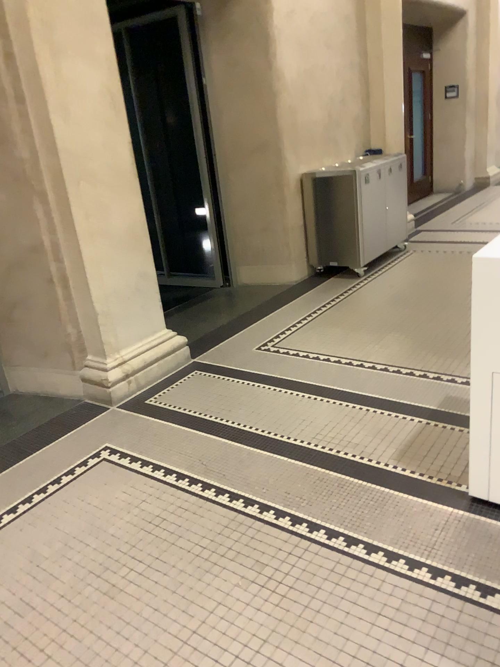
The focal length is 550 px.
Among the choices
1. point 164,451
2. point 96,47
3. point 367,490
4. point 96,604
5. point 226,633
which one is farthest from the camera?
point 96,47

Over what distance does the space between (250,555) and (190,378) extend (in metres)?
1.65

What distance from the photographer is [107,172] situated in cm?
325

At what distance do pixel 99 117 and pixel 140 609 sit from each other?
8.36 feet

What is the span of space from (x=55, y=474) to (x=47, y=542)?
49cm

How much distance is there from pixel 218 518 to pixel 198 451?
552 mm

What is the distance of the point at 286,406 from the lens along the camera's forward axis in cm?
306

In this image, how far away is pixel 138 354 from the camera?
3.57 m

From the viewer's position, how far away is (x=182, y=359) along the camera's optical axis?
379 centimetres

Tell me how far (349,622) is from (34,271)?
257 centimetres

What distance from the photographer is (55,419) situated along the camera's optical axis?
3.29 meters

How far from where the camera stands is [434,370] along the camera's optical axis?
10.5 ft

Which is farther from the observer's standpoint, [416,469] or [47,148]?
[47,148]

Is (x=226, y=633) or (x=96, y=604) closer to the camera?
(x=226, y=633)

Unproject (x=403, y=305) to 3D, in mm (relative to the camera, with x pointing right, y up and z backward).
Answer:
(1212, 167, -4328)

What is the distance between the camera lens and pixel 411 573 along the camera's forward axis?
1.86m

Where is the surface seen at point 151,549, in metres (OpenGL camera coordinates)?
(-0.38, -0.86, -2.13)

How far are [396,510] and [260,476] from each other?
623mm

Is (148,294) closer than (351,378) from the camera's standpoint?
No

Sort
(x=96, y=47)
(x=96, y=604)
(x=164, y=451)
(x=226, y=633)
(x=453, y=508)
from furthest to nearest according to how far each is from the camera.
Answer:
1. (x=96, y=47)
2. (x=164, y=451)
3. (x=453, y=508)
4. (x=96, y=604)
5. (x=226, y=633)

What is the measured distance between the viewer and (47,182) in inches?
120

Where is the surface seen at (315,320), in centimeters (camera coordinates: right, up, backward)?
(51, 4, -427)

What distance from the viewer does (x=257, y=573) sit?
1960mm
